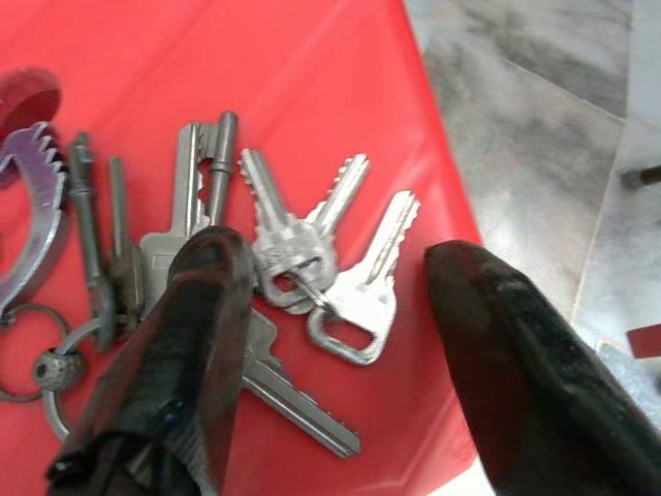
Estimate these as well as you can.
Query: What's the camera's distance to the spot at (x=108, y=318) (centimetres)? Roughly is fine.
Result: 9 centimetres
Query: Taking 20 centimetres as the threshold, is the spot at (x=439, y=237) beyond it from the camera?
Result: nope
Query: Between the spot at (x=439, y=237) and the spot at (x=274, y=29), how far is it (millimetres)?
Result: 83 millimetres
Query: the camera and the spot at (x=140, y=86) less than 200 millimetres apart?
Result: yep
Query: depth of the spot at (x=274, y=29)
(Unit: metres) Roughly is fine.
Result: 0.13 metres
